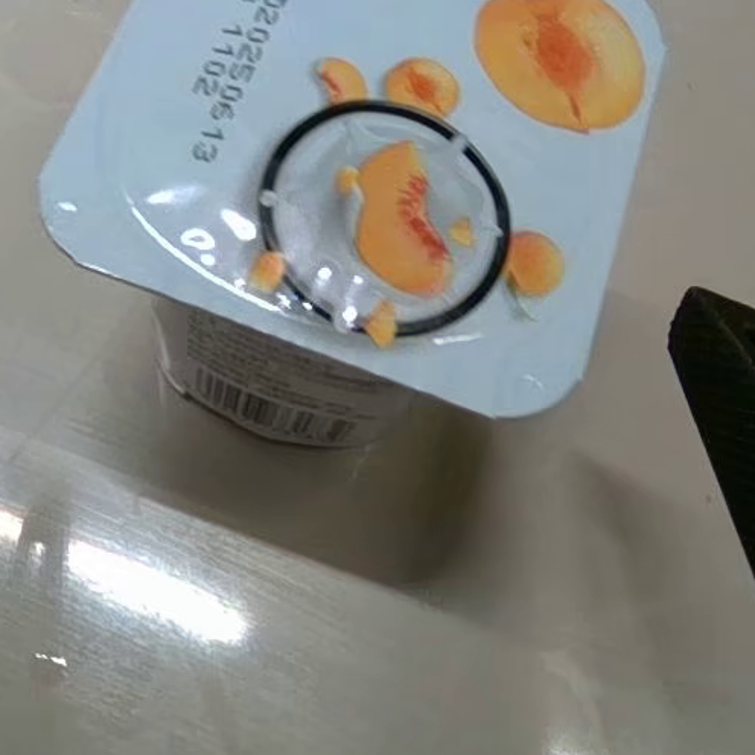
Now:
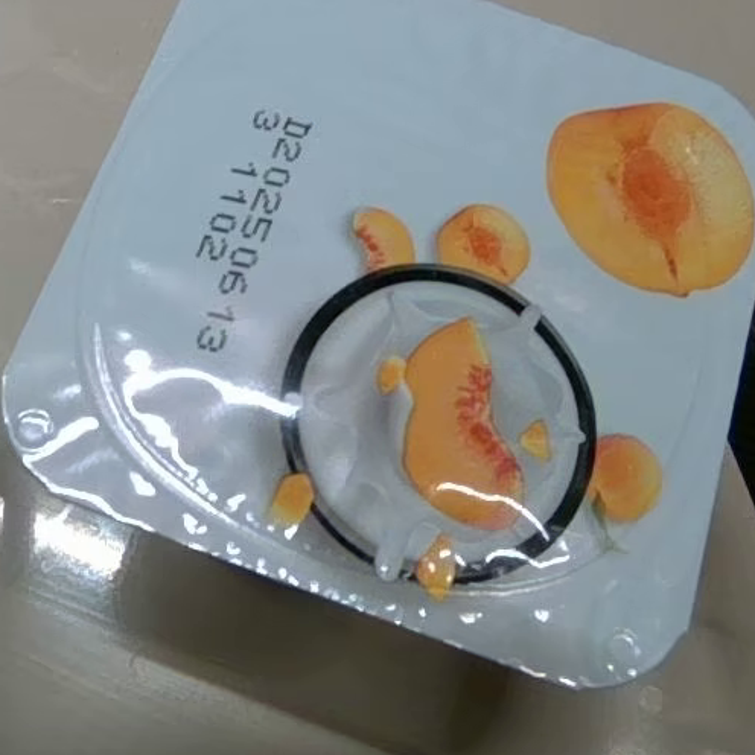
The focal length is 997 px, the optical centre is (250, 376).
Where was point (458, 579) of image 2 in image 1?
[399, 333]
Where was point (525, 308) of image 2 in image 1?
[455, 135]
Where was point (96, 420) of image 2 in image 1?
[115, 208]
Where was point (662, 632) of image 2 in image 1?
[562, 378]
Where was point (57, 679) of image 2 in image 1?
[67, 510]
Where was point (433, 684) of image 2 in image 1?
[394, 519]
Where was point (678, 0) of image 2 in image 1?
out of view
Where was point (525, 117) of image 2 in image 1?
out of view
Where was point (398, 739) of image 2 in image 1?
[364, 563]
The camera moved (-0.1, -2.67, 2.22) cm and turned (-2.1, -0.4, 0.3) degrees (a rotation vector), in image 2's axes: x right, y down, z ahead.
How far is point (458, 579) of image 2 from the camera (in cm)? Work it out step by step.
In image 1: (399, 333)
Lens distortion: small
Without the rotation = (399, 333) rotated by (2.1, 0.4, -0.3) degrees = (406, 295)
Shift in y = 295 − 579 = -284 px
Pixels from centre = 295 − 376 = -81 px
Depth = (focal length × move down − pixels from centre × move ahead) ÷ shift = (997 × (-2.67) − (-81) × 2.22) ÷ (-284) = (-2661.99 − (-179.82)) ÷ (-284) = -2482.17 ÷ (-284) = 8.7 cm
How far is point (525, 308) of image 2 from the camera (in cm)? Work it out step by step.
In image 1: (455, 135)
Lens distortion: small
Without the rotation = (455, 135) rotated by (2.1, 0.4, -0.3) degrees = (463, 94)
Shift in y = 94 − 308 = -214 px
Pixels from centre = 94 − 376 = -282 px
Depth = (focal length × move down − pixels from centre × move ahead) ÷ shift = (997 × (-2.67) − (-282) × 2.22) ÷ (-214) = (-2661.99 − (-626.04)) ÷ (-214) = -2035.95 ÷ (-214) = 9.5 cm
